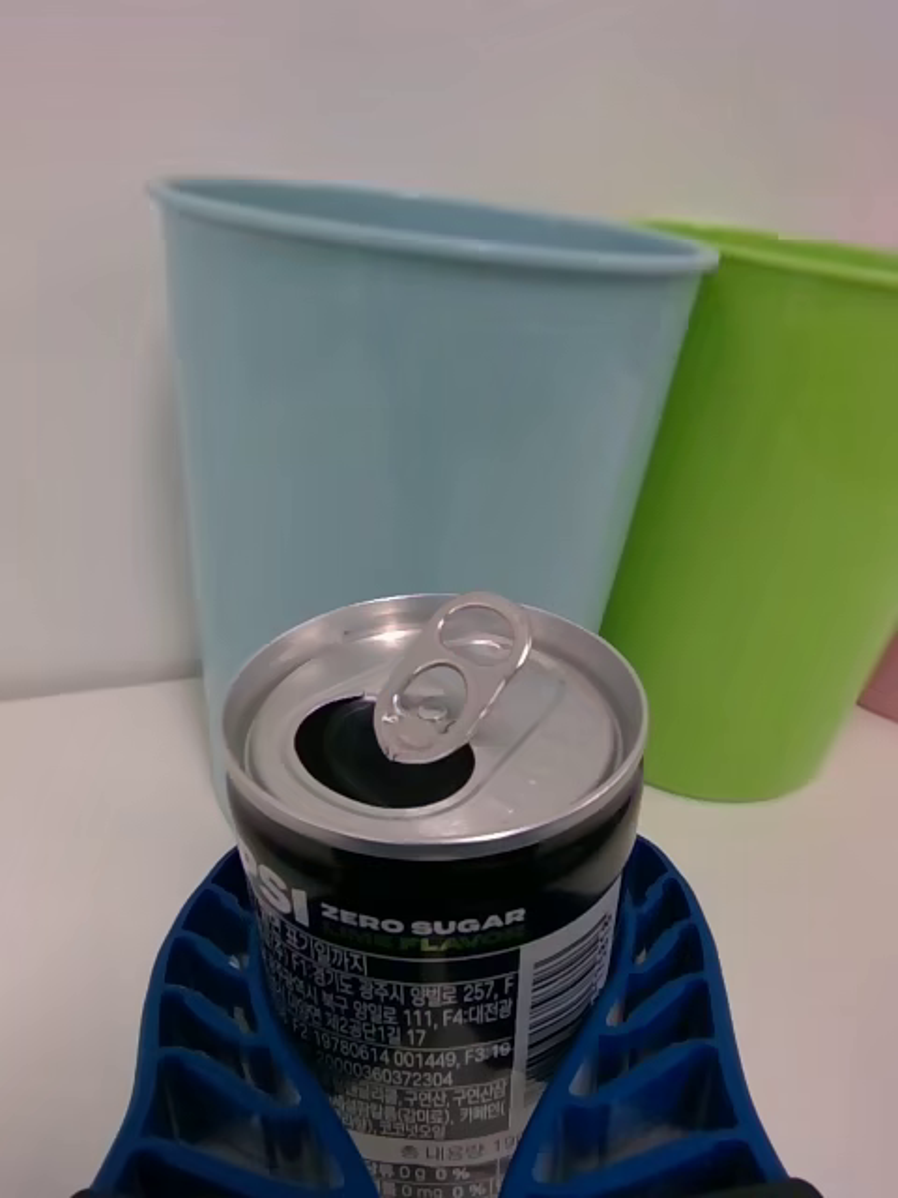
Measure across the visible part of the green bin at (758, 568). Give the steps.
True size ≈ 26.3 cm
Opposite edges: (717, 799), (819, 244)
Size in pixels = √((819 − 717)² + (799 − 244)²) = 564 px
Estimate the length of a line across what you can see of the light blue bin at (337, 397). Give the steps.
True size ≈ 13.9 cm
Opposite edges: (186, 465), (659, 416)
Size in pixels = √((659 − 186)² + (465 − 416)²) = 476 px
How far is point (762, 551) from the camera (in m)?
0.270
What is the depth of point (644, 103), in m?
0.302
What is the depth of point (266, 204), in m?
0.254
